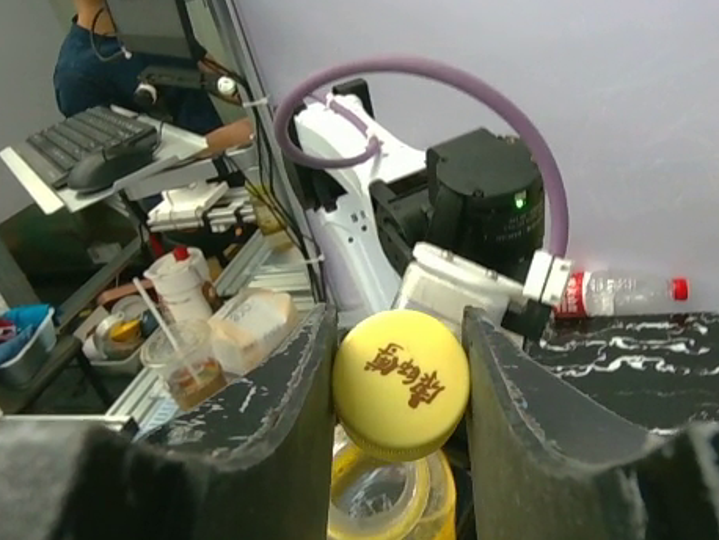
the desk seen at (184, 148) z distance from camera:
790 mm
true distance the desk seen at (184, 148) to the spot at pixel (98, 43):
910 mm
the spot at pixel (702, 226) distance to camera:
794 mm
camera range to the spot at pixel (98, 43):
1503 mm
